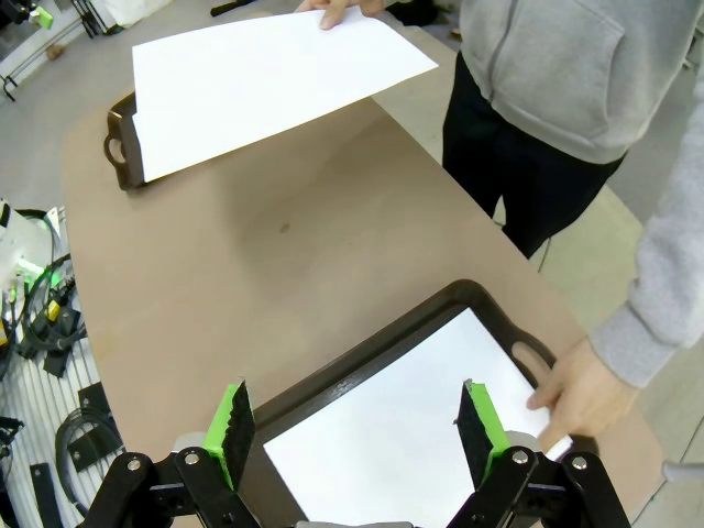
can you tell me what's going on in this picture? a person in grey is handling white sheets of paper and dark brown trays on a tan table, with a robot gripper's two green-tipped fingers in the foreground.
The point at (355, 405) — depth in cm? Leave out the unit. 44.1
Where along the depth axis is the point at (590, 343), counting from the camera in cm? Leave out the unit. 34.1
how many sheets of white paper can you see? there are two sheets of white paper.
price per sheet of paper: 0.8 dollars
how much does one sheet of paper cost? 0.8 dollars
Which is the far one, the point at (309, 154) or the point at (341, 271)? point at (309, 154)
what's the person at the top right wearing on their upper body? a grey hoodie
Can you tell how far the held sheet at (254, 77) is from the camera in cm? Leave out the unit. 36.2
